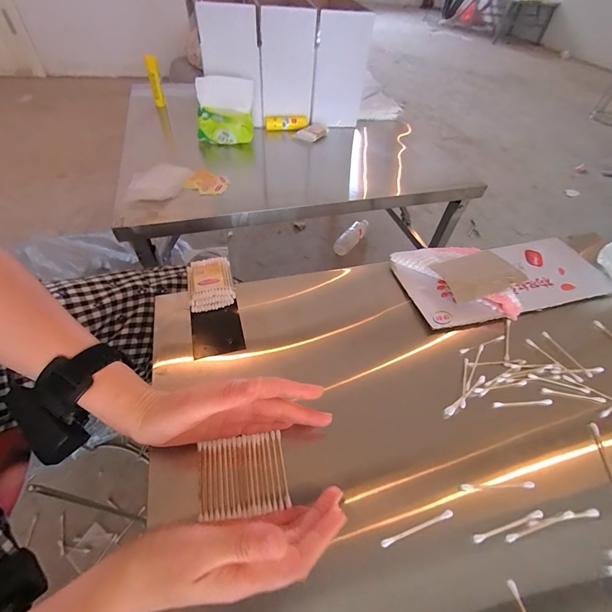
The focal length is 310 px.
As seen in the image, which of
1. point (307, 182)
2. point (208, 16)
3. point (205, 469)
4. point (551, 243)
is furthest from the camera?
point (307, 182)

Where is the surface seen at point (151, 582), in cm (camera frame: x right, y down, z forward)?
(-9.1, 16.3, 18.3)

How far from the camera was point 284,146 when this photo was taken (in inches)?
35.04

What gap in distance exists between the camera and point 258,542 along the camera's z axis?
0.612 feet

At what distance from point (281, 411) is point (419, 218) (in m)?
1.48

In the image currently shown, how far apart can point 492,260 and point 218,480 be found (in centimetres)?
46.0

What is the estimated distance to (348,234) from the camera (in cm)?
126.8

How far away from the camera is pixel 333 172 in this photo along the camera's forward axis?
880 mm

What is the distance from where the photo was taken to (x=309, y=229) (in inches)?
54.34

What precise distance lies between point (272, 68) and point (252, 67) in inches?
5.76

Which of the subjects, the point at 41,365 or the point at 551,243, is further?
the point at 551,243

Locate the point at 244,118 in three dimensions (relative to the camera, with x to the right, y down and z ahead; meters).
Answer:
(-0.148, -0.451, 0.745)

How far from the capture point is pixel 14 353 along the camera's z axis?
248 mm

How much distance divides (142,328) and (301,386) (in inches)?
10.28

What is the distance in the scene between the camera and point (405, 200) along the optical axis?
2.200 ft

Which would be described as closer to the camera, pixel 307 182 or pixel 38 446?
pixel 38 446

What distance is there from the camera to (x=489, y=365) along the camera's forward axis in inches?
15.01

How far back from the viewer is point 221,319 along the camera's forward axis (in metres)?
0.40

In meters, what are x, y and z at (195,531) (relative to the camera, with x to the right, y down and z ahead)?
(-0.069, 0.141, 0.194)

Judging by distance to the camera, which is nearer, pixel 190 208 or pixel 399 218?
pixel 190 208

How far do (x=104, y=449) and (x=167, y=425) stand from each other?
68.2 cm

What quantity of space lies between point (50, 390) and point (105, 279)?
0.716 ft

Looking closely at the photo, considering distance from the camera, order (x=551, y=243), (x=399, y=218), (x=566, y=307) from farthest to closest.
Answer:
(x=399, y=218)
(x=551, y=243)
(x=566, y=307)
